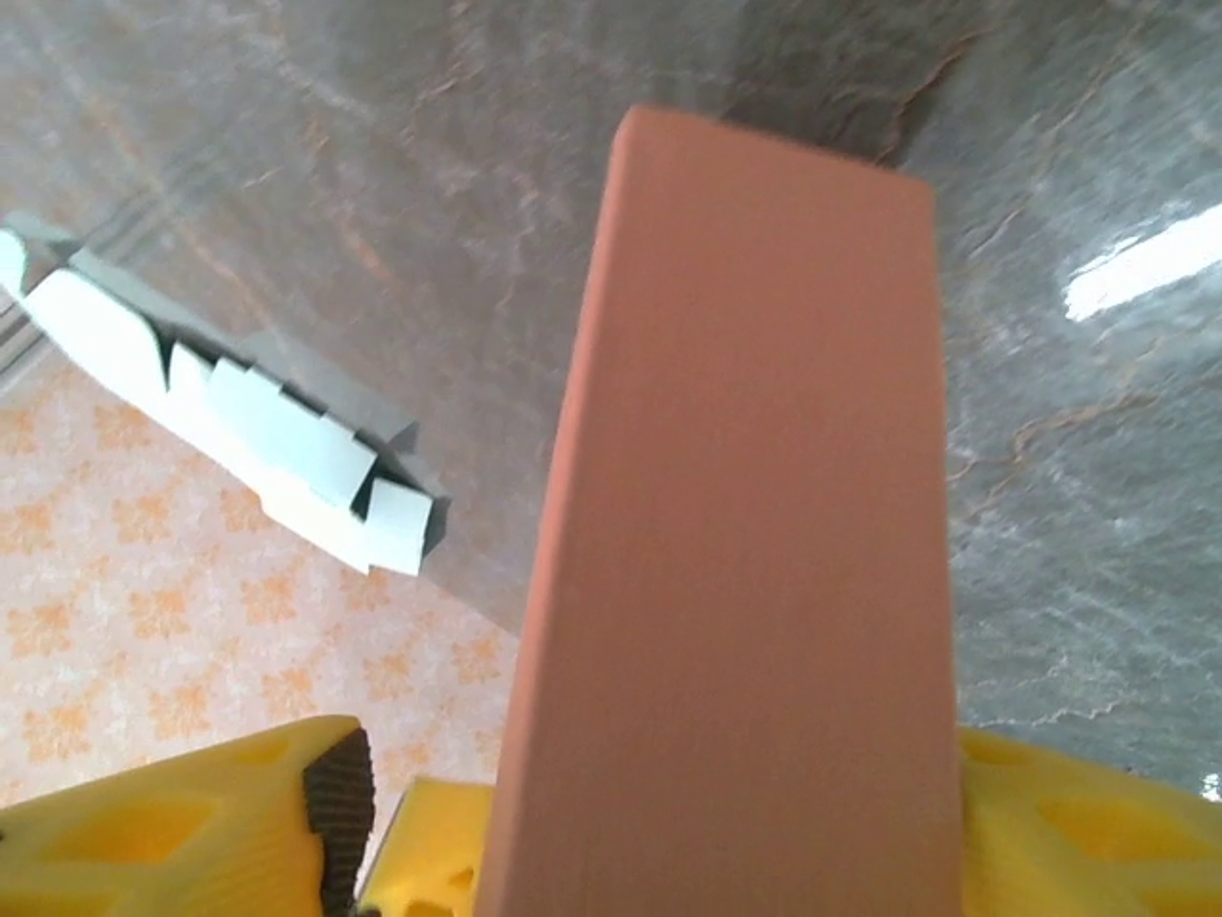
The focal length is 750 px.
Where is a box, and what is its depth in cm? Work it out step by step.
Pixel: (745, 535)
Edge pixels: (545, 511), (946, 519)
Span in the image = sqrt((946 - 545)^2 + (519 - 511)^2) = 401 px
True span: about 3.9 cm
Distance = focal length * true span / span in the image = 750 * 3.9 / 401 = 7.3 cm
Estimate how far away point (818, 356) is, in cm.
7.6
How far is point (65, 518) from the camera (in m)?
0.698
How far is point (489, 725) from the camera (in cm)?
79.0
